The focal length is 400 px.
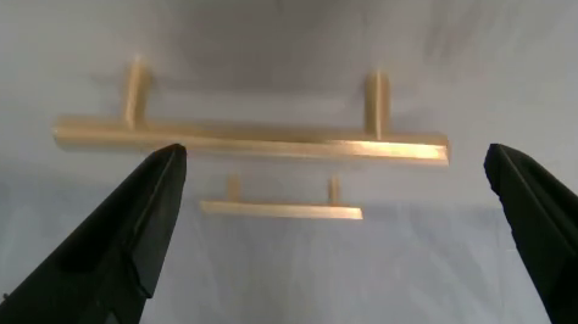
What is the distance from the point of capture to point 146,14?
146mm

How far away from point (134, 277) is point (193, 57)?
0.355ft

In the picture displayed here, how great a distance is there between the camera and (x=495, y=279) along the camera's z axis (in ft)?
1.826

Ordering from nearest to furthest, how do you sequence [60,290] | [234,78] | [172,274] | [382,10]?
1. [60,290]
2. [382,10]
3. [234,78]
4. [172,274]

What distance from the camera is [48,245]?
1.891 ft

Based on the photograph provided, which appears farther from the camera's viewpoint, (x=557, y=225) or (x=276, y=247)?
(x=276, y=247)

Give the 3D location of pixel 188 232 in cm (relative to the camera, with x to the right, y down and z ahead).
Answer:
(-14.3, 10.0, 57.5)

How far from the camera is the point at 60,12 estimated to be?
0.485 feet

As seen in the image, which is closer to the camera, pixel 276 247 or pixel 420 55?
pixel 420 55

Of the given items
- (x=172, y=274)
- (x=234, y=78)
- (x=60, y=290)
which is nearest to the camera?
(x=60, y=290)

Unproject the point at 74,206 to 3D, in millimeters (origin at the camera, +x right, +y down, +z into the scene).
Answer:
(-307, 64, 588)

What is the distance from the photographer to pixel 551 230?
92mm

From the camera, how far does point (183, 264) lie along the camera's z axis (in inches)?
22.38

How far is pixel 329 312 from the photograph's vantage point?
560 mm

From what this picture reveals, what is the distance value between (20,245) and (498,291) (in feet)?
2.236

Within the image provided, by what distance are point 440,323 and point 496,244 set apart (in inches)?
5.52

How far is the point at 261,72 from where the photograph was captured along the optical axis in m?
0.185

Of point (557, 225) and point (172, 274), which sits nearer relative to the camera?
point (557, 225)

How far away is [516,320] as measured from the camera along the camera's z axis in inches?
21.59

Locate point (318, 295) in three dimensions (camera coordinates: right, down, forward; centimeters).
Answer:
(4.2, 18.8, 56.0)

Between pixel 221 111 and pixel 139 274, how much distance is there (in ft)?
0.475

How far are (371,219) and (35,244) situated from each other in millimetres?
477

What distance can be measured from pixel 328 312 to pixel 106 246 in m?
0.517
